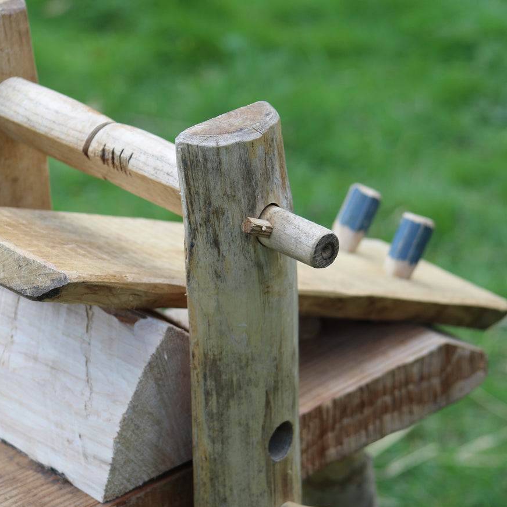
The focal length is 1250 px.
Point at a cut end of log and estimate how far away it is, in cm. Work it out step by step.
Position in the image: (233, 126)
Edge pixels: (176, 142), (278, 114)
Apparent size = sqrt((278 - 176)^2 + (142 - 114)^2) = 106 px
Physical size ≈ 6.2 cm
Distance from the camera = focal length * physical size / apparent size = 1250 * 6.2 / 106 = 73.1 cm
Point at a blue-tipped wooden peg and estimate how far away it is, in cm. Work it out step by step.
Position in the image: (355, 216)
Edge pixels: (342, 250), (367, 187)
Apparent size = sqrt((367 - 342)^2 + (250 - 187)^2) = 68 px
Physical size ≈ 5.7 cm
Distance from the camera = focal length * physical size / apparent size = 1250 * 5.7 / 68 = 104.8 cm
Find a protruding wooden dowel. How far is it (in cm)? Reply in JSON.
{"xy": [87, 139], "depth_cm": 80.3}
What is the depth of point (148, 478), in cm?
81.0
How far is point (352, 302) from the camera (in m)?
0.897
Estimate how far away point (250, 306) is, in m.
0.750
